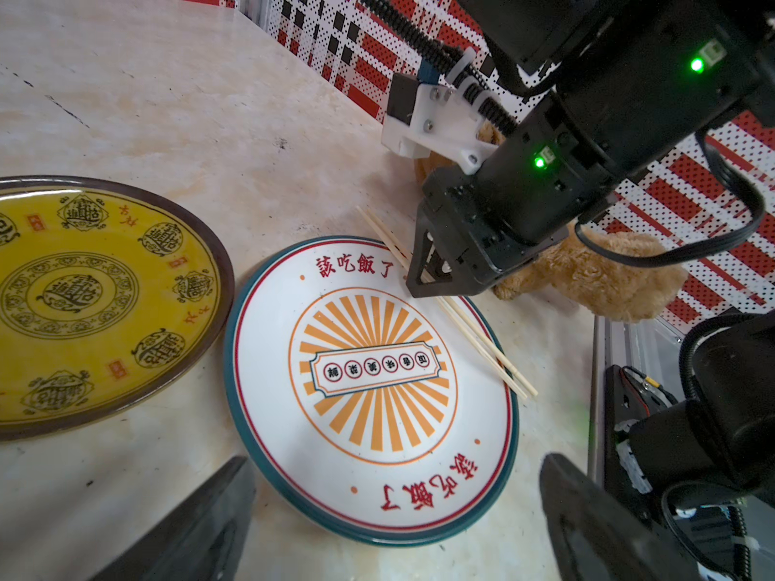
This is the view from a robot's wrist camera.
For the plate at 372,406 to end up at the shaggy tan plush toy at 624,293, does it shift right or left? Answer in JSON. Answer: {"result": "right"}
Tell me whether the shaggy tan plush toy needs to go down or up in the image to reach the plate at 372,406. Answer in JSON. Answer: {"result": "down"}
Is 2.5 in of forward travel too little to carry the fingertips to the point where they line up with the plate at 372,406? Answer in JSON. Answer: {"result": true}
